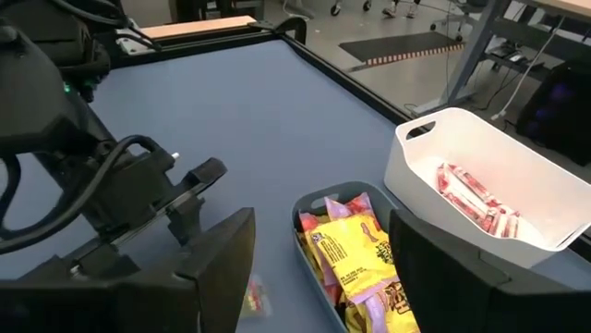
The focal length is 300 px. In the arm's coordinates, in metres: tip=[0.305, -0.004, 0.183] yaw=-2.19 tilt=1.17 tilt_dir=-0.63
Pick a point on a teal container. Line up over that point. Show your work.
Teal container: at (355, 259)
Where the gripper would land: below the image
Gap right in the image: about 0.042 m
Gap up in the image: about 0.068 m
Image right, in the arm's axes = (cos(yaw), sin(yaw)) = (cos(-2.19), sin(-2.19)) = (-0.580, -0.814)
Image up, in the arm's axes = (-sin(yaw), cos(yaw)) = (0.814, -0.580)
Move = gap right * image right + gap up * image up = 0.042 * (-0.580, -0.814) + 0.068 * (0.814, -0.580) = (0.031, -0.074) m
Goal = tip + move = (0.305, -0.004) + (0.031, -0.074) = (0.336, -0.078) m
Length of the move = sqrt(0.031^2 + (-0.074)^2) = 0.080 m
Lined up to begin with (within 0.02 m)? 0.080 >= 0.02, so no
